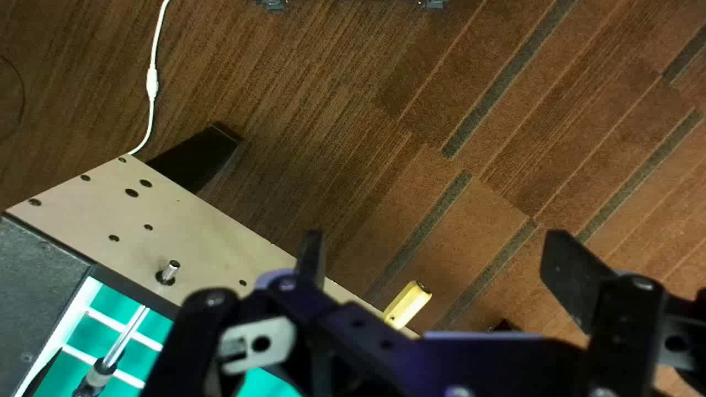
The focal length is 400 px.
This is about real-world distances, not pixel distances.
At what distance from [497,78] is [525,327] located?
2.971 ft

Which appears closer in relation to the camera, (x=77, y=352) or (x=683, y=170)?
(x=77, y=352)

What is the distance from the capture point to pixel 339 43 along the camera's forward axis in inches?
45.58

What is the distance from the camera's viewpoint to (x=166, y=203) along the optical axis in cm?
65.9

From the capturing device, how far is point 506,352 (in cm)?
9.1

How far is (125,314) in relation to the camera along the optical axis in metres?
0.66

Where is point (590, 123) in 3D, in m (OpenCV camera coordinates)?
(0.720, -0.233, 1.248)

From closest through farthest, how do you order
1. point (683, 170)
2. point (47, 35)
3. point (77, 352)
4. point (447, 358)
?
point (447, 358) → point (77, 352) → point (47, 35) → point (683, 170)

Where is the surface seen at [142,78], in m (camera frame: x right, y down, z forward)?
(-0.624, -0.354, 1.181)

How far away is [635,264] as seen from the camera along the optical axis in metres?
1.41

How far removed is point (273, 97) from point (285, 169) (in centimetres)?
22.2

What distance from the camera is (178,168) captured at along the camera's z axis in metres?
0.83

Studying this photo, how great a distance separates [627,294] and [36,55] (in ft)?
4.92

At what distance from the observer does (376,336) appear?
87mm

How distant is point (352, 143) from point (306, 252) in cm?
113.4

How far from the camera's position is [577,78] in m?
1.20
